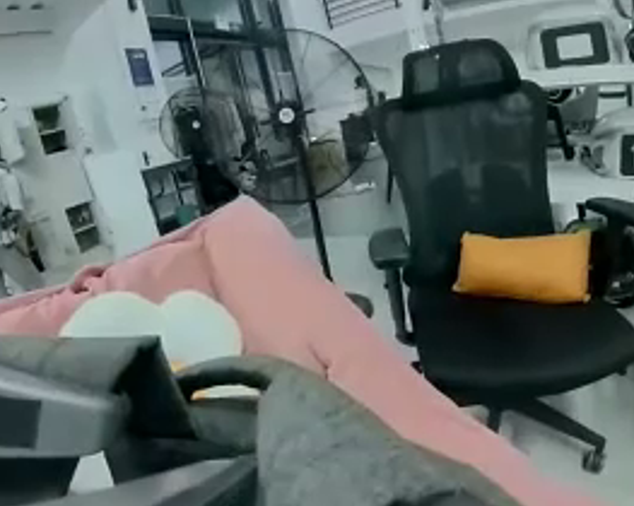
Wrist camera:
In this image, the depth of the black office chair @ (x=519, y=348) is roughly 77 centimeters.
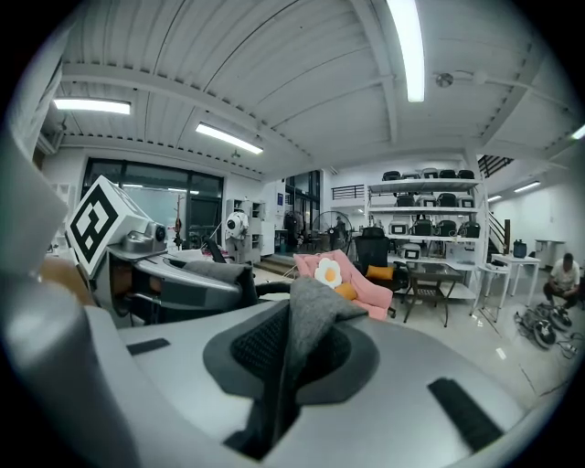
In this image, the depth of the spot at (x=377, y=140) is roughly 226 centimeters.
